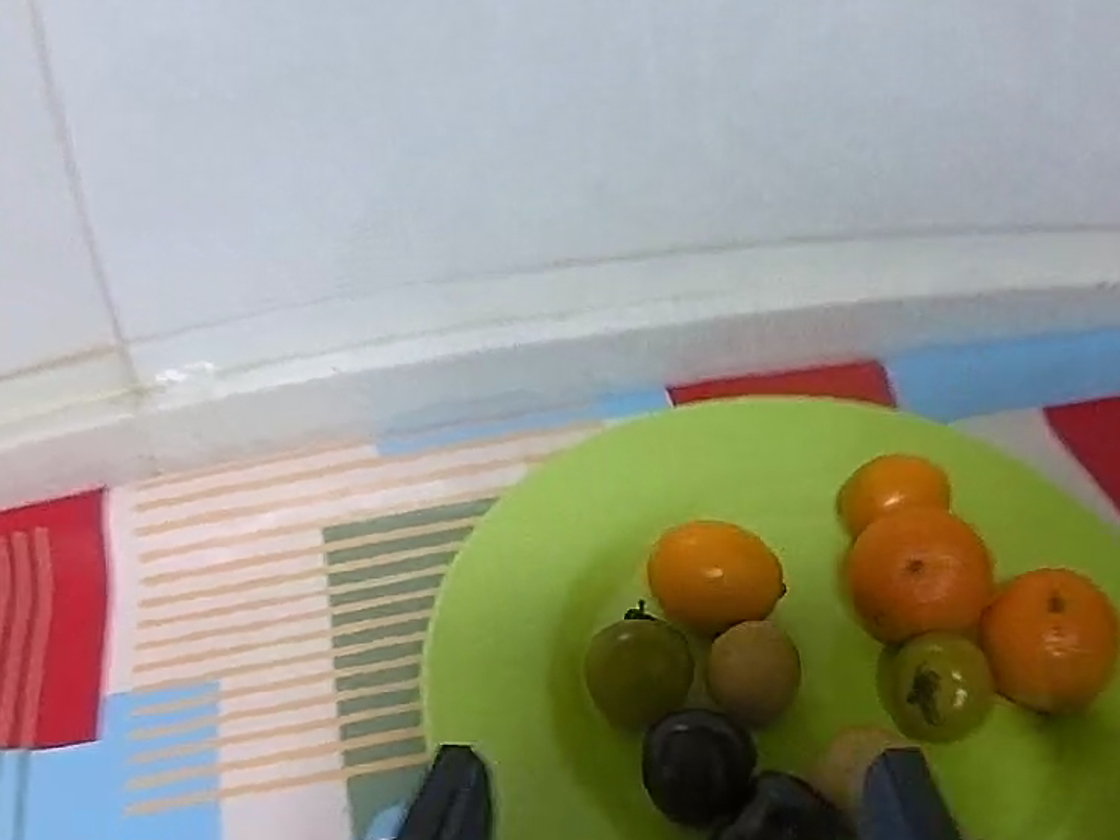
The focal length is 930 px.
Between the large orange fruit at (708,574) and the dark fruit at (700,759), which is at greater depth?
the large orange fruit
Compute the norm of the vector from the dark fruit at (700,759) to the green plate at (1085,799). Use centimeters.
10.4 cm
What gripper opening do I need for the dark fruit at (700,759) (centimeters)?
2.7 cm
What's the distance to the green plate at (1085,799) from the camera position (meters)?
0.220 m
